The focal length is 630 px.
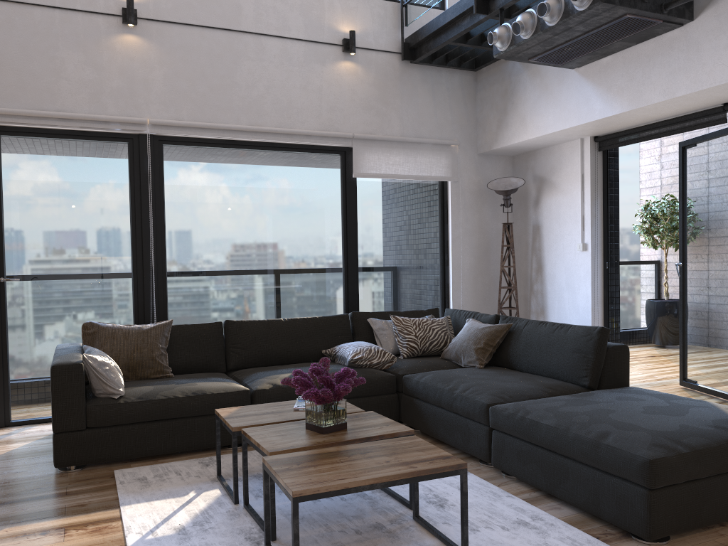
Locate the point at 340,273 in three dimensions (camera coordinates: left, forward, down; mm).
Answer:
(202, 5336, -79)

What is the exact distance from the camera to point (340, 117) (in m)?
5.21

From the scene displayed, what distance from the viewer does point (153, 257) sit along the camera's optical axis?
15.3 feet

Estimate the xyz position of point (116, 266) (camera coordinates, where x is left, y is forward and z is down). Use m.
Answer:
(1.81, 4.61, -0.12)

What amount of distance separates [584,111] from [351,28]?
2.03 metres

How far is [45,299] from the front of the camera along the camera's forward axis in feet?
14.5

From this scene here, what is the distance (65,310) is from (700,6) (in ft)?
14.9

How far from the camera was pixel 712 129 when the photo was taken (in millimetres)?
7540

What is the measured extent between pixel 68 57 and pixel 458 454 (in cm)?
370

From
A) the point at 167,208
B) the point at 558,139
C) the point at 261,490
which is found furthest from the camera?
the point at 558,139

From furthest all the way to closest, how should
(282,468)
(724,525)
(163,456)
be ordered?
(163,456)
(724,525)
(282,468)

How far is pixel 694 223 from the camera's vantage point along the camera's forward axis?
514 centimetres

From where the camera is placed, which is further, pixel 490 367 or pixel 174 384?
pixel 490 367

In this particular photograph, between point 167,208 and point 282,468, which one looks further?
point 167,208

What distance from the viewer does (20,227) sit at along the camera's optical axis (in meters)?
4.35

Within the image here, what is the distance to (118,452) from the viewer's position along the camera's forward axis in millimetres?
3413

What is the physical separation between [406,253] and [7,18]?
343 cm

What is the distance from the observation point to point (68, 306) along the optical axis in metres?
4.48

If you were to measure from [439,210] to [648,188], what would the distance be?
4156 millimetres

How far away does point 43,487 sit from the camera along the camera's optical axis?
3.11 meters

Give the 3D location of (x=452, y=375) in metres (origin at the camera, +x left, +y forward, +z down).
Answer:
(-0.54, 3.86, 0.57)

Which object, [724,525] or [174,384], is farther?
[174,384]

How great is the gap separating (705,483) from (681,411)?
0.47 meters
